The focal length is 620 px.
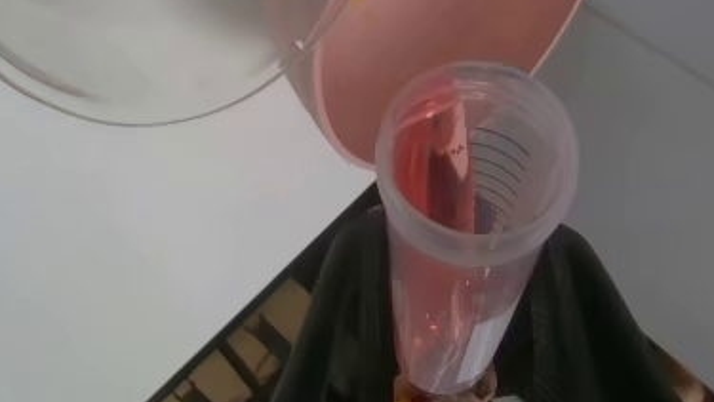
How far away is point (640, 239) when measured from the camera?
556 millimetres

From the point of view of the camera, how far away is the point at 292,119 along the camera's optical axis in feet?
1.03

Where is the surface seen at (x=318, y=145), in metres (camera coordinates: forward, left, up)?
(0.341, 0.020, 0.029)

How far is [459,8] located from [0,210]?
20.5 centimetres

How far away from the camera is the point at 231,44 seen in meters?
0.26

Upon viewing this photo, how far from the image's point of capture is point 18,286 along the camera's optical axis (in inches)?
10.41

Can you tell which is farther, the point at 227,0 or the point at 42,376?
the point at 42,376

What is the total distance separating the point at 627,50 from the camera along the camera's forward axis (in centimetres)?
42.0

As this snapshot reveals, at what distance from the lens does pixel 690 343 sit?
23.65 inches

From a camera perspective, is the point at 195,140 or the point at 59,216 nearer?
the point at 59,216

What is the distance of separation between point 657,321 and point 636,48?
340 mm

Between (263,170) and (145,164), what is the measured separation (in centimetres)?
6.7

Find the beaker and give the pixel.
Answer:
(107,10)

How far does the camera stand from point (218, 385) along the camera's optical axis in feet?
4.41

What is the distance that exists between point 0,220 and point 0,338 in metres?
0.07

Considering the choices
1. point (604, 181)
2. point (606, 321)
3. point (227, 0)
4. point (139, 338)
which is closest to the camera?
point (606, 321)

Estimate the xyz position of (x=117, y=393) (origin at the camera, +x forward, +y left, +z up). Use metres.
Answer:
(0.360, 0.139, -0.112)

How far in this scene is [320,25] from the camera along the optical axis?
0.582 ft
